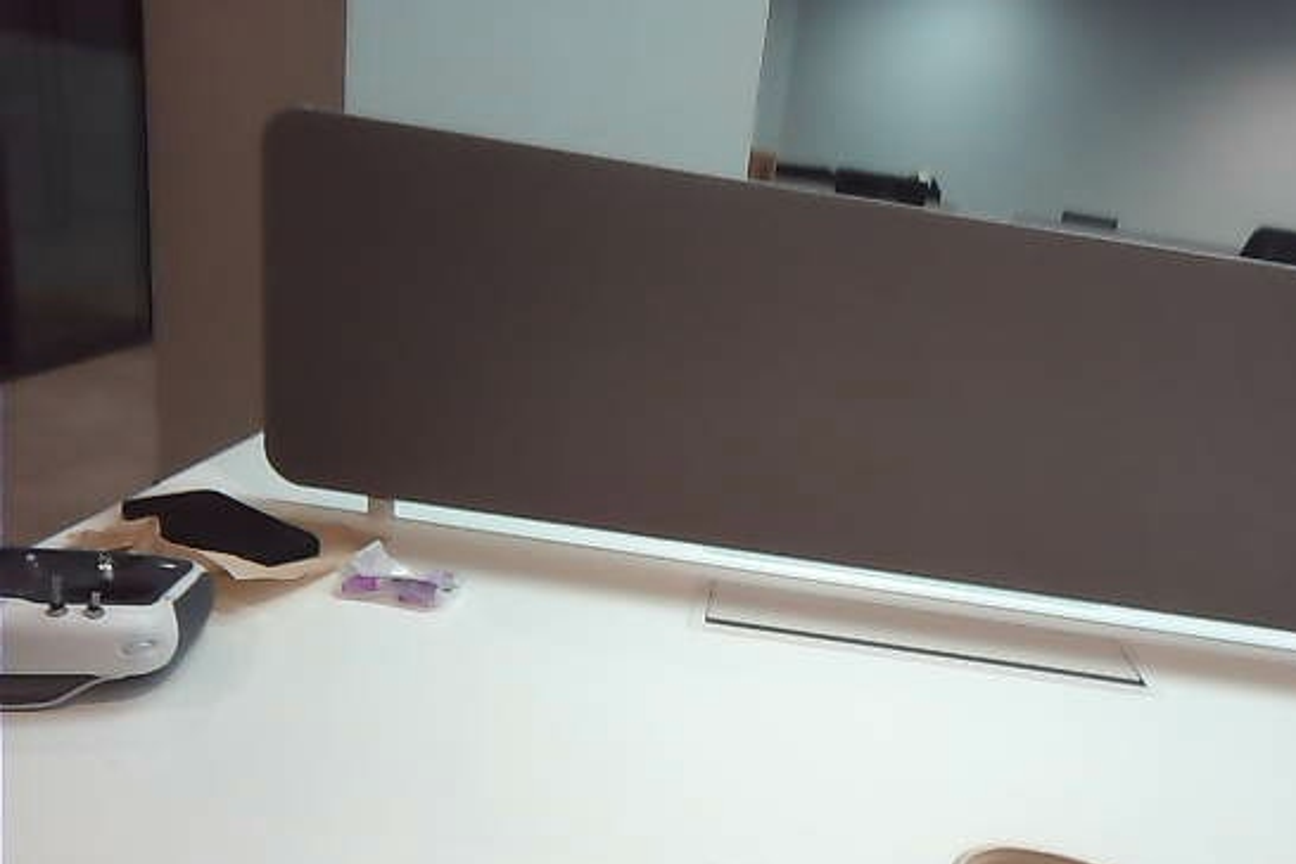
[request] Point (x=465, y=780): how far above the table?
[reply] ~0.0 centimetres
